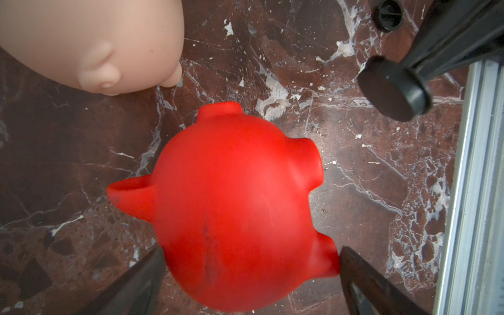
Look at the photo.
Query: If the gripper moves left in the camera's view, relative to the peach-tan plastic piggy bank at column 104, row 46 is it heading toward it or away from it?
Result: toward it
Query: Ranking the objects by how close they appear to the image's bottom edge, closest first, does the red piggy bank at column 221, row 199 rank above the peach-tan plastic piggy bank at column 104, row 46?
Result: yes
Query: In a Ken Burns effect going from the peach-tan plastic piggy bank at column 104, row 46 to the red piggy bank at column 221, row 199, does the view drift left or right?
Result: right
